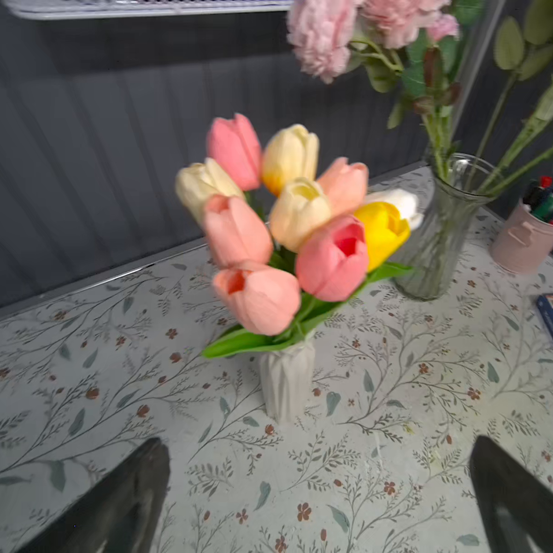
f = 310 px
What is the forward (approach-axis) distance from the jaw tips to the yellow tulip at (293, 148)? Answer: Approximately 134 mm.
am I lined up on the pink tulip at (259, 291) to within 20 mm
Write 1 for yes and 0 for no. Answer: 0
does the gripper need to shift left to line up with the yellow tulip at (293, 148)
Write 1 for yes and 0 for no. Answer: 1
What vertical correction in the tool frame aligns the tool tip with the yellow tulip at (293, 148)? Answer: The yellow tulip at (293, 148) is 68 mm up.
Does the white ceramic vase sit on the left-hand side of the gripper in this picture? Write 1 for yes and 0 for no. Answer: 1
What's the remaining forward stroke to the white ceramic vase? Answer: 161 mm in the pointing direction.
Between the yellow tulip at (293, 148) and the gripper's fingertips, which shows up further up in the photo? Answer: The yellow tulip at (293, 148) is further up in the photo.
